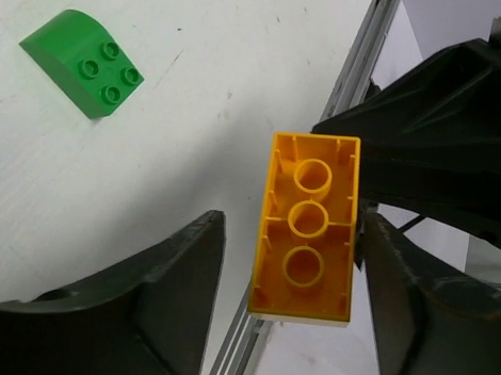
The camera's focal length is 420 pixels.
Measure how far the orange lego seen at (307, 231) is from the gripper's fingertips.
~7 mm

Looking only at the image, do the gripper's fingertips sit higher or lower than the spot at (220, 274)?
higher

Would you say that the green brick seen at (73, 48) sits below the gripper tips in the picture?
no

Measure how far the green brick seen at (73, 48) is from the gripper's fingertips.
~142 mm

